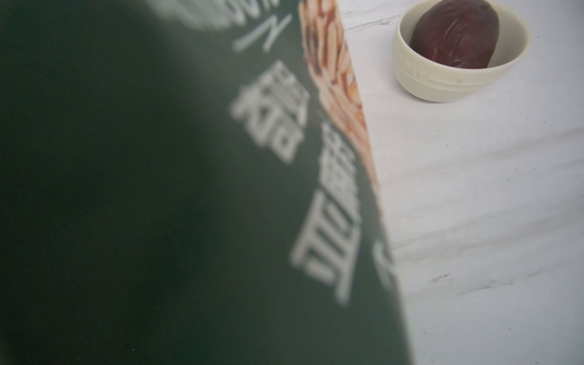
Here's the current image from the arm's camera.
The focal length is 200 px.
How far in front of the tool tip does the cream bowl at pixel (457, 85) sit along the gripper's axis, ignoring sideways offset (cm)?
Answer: 15.1 centimetres
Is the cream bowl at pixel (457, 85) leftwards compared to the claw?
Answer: no
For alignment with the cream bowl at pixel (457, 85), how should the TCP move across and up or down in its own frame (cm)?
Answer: right 16.4 centimetres, then up 7.9 centimetres
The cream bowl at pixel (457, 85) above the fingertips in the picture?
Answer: yes
